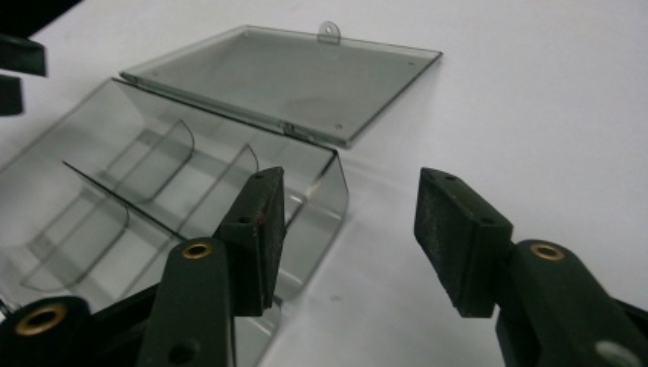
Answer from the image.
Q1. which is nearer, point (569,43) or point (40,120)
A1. Point (569,43).

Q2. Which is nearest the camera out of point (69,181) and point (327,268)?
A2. Point (327,268).

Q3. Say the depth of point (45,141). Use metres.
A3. Roughly 0.201 m.

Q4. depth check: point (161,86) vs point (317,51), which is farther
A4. Point (317,51).

